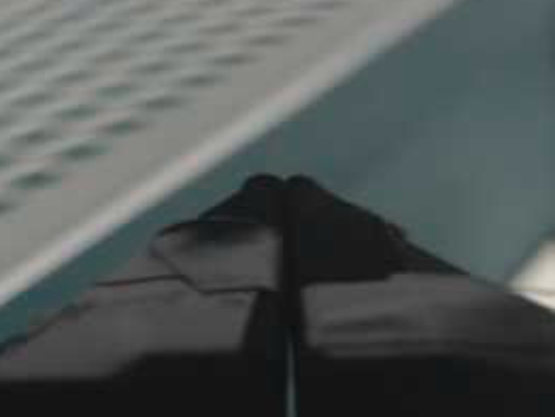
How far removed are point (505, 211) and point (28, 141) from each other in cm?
41.7

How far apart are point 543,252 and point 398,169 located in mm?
173

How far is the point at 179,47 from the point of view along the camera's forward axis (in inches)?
14.33

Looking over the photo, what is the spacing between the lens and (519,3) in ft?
2.213

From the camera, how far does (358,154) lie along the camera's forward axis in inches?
22.82

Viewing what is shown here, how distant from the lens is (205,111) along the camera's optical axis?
334 mm

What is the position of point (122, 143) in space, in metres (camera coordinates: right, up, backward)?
(-0.037, 0.015, -0.322)

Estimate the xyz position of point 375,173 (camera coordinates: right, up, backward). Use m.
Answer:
(0.043, 0.015, -0.592)

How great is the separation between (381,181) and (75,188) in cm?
30.7

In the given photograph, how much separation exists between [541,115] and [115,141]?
1.422 ft

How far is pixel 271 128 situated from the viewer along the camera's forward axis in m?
0.525

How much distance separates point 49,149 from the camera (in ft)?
1.052

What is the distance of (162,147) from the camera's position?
32.0 cm

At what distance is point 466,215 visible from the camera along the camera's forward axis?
66.9 centimetres

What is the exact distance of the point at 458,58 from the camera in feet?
2.078

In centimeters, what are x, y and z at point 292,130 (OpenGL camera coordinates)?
(0.6, 3.1, -53.7)
